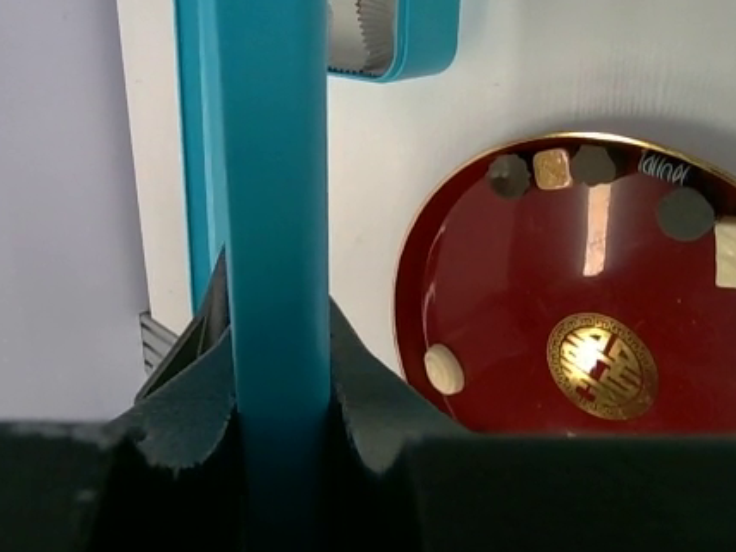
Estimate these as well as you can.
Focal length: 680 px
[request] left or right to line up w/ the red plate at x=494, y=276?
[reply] Right
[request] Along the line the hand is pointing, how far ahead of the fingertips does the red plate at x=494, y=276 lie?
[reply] Approximately 0.185 metres
